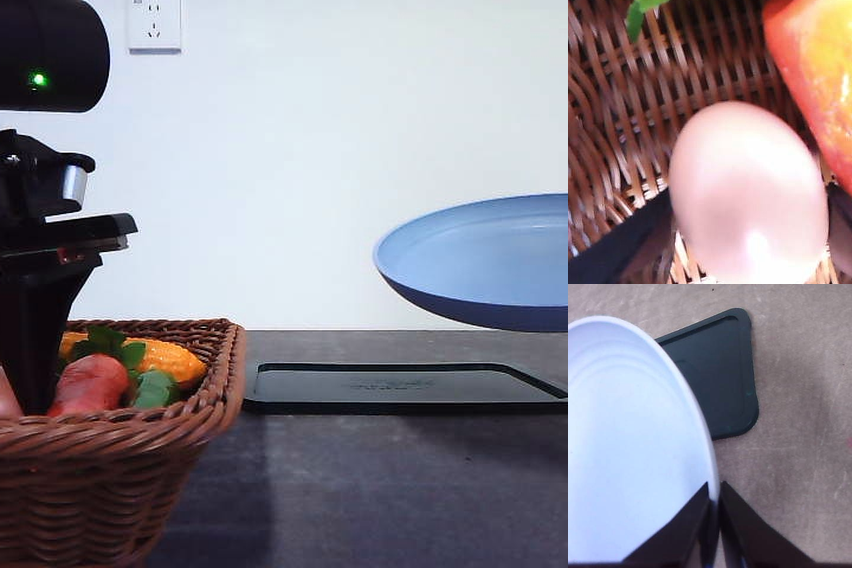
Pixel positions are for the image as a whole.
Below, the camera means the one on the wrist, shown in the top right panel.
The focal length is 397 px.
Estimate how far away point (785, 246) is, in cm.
9.7
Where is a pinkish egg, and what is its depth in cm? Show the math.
Position in the image: (749, 198)
Edge pixels: (678, 223), (820, 176)
Span in pixels = √((820 - 678)² + (223 - 176)²) = 150 px
Physical span ≈ 3.9 cm
Distance from the camera = focal length · physical span / span in pixels = 397 · 3.9 / 150 = 10.3 cm
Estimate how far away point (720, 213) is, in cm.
9.8
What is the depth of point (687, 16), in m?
0.130
